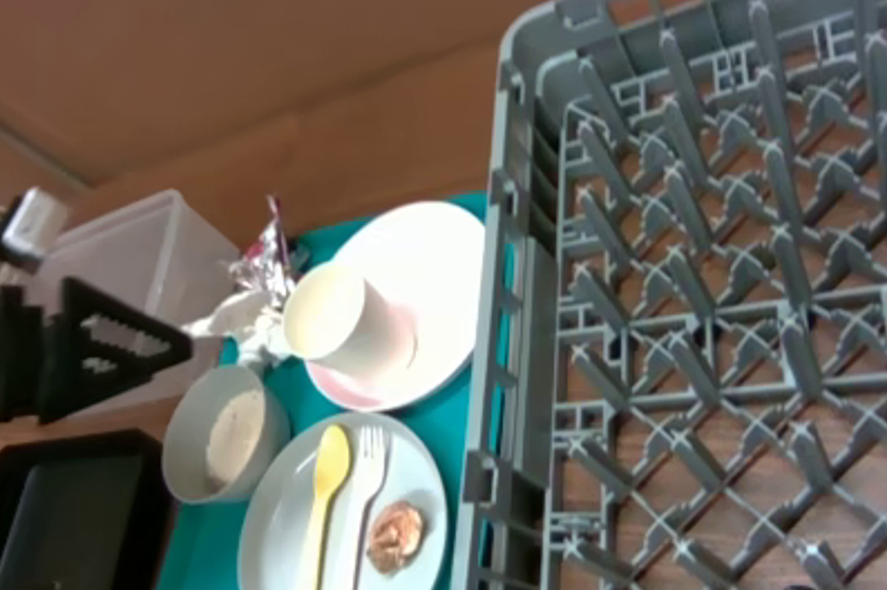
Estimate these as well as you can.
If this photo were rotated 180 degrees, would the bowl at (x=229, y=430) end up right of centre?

Yes.

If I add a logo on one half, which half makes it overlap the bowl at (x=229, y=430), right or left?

Left.

